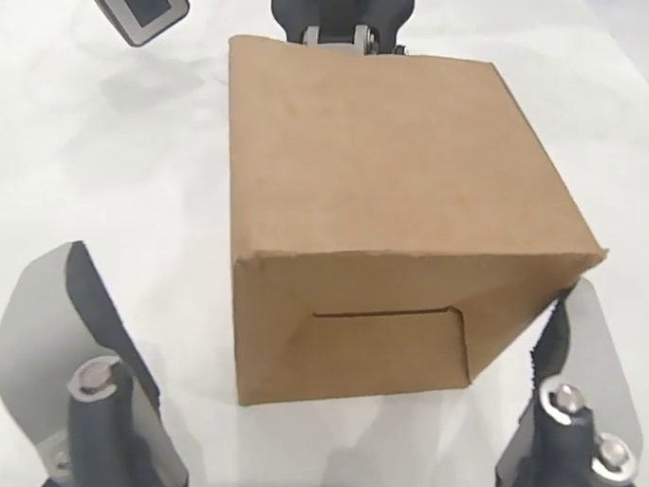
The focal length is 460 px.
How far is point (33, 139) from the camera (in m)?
0.20
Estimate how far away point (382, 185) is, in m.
0.11
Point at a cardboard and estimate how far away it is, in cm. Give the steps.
Location: (407, 223)
Edges: (232, 221), (579, 212)
Size in pixels = √((579 - 232)² + (221 - 212)²) = 347 px
Physical size ≈ 8.0 cm
Depth = focal length · physical size / size in pixels = 460 · 8.0 / 347 = 10.6 cm
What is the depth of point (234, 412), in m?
0.14
